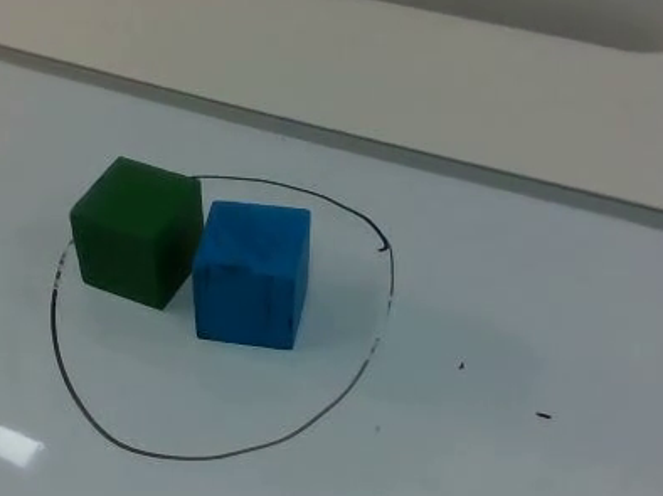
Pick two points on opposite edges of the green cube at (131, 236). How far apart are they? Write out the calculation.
True size ≈ 6.6 cm
Opposite edges: (114, 293), (153, 166)
Size in pixels = √((153 - 114)² + (293 - 166)²) = 133 px
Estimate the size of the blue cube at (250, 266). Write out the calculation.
True size ≈ 6.6 cm
Opposite edges: (242, 343), (257, 206)
Size in pixels = √((257 - 242)² + (343 - 206)²) = 138 px
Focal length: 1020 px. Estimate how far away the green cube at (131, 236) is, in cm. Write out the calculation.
Distance from the camera = focal length · true size / size in pixels = 1020 · 6.6 / 133 = 50.6 cm
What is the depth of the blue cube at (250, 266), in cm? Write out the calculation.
Distance from the camera = focal length · true size / size in pixels = 1020 · 6.6 / 138 = 48.8 cm
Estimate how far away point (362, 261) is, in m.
0.537
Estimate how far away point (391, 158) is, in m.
0.593
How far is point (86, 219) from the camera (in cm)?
49.2
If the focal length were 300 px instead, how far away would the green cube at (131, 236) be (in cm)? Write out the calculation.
Distance from the camera = focal length · true size / size in pixels = 300 · 6.6 / 133 = 14.9 cm
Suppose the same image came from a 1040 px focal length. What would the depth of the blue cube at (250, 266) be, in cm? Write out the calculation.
Distance from the camera = focal length · true size / size in pixels = 1040 · 6.6 / 138 = 49.7 cm
